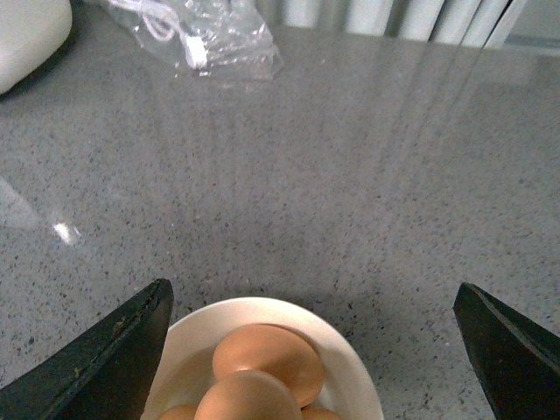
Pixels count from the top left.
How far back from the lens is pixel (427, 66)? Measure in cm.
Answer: Depth: 42.6 cm.
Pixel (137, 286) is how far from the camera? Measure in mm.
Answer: It's roughly 227 mm from the lens.
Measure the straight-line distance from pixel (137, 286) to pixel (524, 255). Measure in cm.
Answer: Looks like 28.4 cm.
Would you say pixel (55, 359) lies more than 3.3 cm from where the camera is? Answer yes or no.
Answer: yes
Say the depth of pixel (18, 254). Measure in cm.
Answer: 23.5 cm from the camera.
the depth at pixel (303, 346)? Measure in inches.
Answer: Somewhere near 6.7 in.
